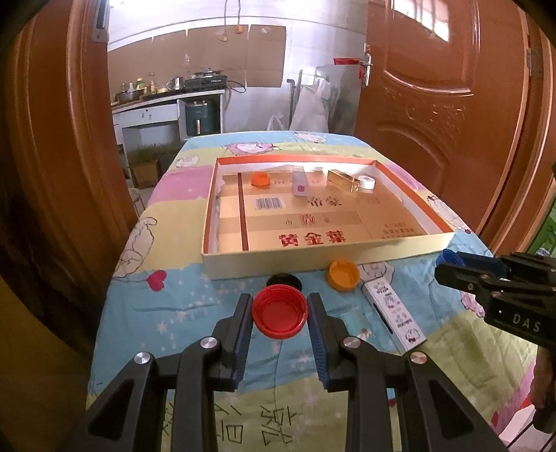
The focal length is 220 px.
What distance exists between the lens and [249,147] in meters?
0.510

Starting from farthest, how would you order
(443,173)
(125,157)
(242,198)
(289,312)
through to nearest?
(125,157) > (443,173) > (242,198) > (289,312)

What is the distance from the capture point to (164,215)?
27.0 centimetres

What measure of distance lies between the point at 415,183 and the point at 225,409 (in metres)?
0.514

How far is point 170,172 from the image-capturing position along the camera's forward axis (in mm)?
381

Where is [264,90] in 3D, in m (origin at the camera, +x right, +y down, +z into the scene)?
(-0.129, -1.260, 1.809)

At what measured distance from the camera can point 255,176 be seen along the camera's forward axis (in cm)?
34.4

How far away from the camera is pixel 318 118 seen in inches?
54.58

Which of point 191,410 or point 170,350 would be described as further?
point 170,350

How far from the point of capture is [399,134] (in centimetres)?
77.1

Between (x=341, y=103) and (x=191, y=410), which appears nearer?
(x=191, y=410)

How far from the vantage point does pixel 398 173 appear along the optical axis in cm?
45.4

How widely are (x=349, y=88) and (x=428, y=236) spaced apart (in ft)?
5.441

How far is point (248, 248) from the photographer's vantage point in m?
0.230

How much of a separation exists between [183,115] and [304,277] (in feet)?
5.674

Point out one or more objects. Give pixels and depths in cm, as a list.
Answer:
- white cartoon box [394, 317]: 16.0 cm
- gold box [342, 180]: 34.2 cm
- shallow cardboard tray [319, 259]: 20.4 cm
- red bottle cap [279, 311]: 11.8 cm
- white cap [366, 182]: 35.0 cm
- orange cap [260, 178]: 33.4 cm

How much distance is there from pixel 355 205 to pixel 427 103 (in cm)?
65.1

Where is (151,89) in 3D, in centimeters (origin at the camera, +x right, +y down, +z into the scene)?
(-116.7, -128.5, 154.7)
